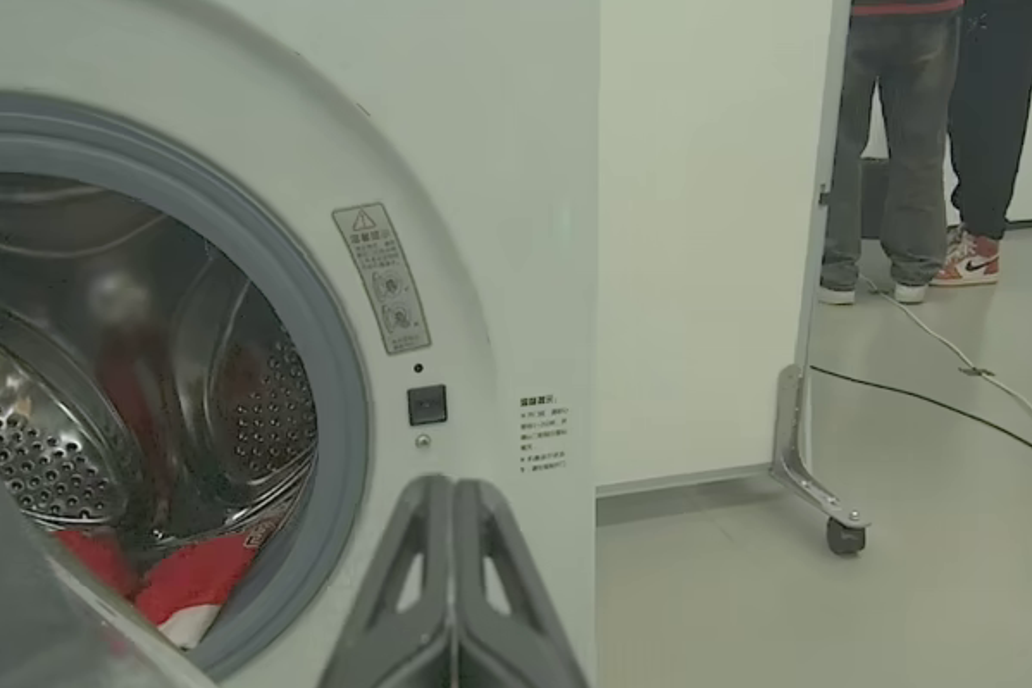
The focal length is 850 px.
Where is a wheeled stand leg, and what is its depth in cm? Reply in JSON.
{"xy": [789, 459], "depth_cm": 129.9}
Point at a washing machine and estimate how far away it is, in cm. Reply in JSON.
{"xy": [131, 19], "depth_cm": 35.3}
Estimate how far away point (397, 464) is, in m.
0.462
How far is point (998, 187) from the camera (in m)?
2.383
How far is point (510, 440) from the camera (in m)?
0.454
